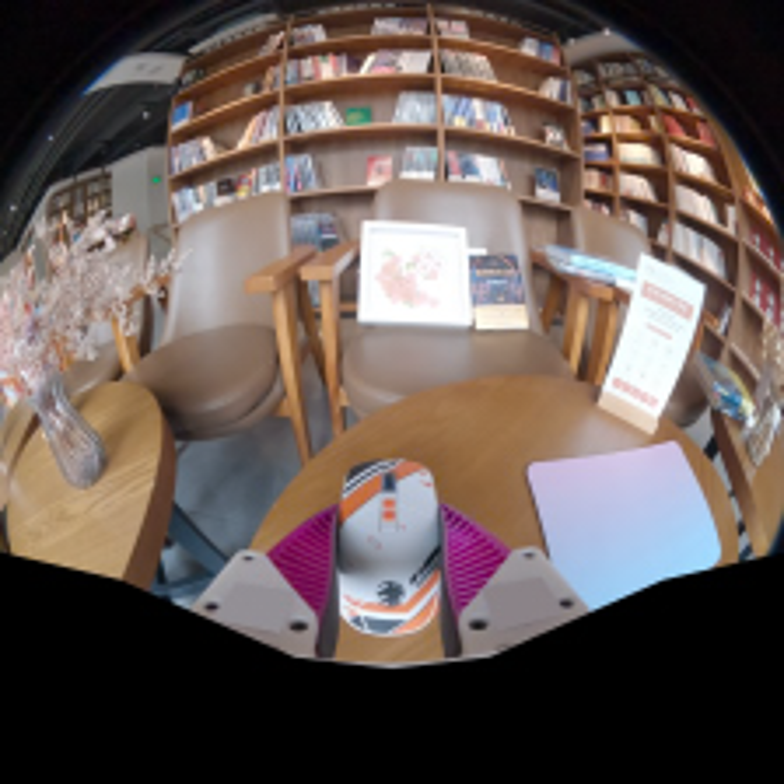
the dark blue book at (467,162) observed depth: 124.8 cm
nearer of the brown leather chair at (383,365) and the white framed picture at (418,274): the brown leather chair
